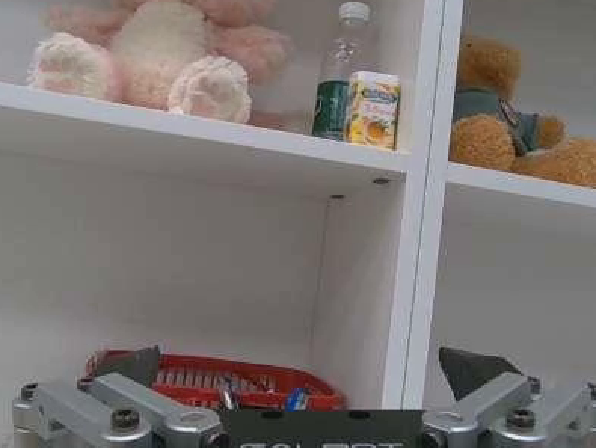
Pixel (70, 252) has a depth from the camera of 67.4 cm.
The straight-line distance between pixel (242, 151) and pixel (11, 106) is 18.8 cm.
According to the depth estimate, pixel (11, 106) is 44.7 cm from the camera.
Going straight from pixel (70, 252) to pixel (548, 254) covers 62.9 cm.
